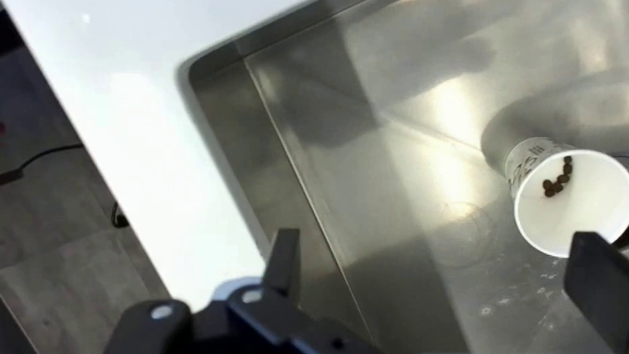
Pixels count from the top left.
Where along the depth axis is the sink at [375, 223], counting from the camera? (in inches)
20.7 in.
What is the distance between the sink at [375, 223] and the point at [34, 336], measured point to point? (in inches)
56.1 in.
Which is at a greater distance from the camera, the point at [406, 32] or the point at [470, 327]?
The point at [470, 327].
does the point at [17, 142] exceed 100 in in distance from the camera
No.
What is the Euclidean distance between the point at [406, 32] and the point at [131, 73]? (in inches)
9.9 in.
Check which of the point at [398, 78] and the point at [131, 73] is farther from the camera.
The point at [398, 78].
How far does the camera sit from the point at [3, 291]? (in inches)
58.9 in.
